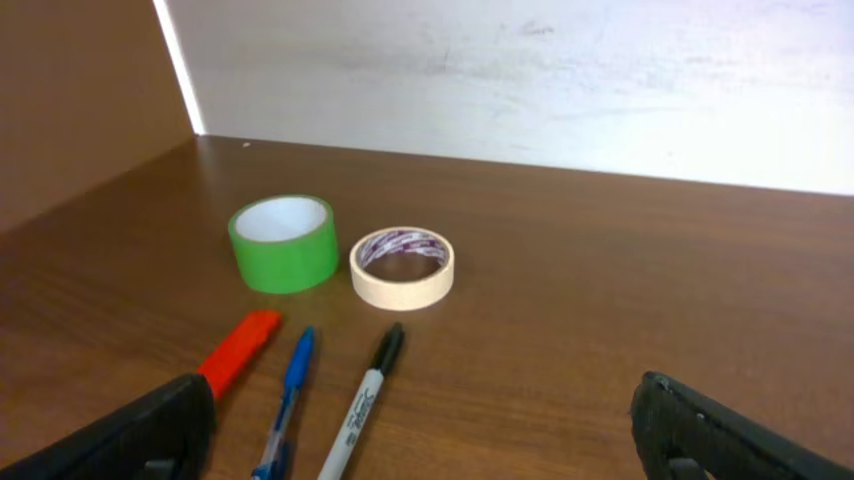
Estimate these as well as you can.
Q1. What's the z-distance of the white tape roll located at x=392, y=295 from the camera?
A) 342 mm B) 205 mm
A1. A)

Q2. What's the minimum gripper opening that fits around the white tape roll located at x=392, y=295?
A) 84 mm B) 50 mm
A2. A)

Q3. Please estimate how far the white tape roll located at x=392, y=295 lies from the blue pen located at x=274, y=459.
A) 76 mm B) 142 mm
A3. B)

Q4. What is the depth value of the blue pen located at x=274, y=459?
A) 237 mm B) 513 mm C) 1107 mm
A4. A)

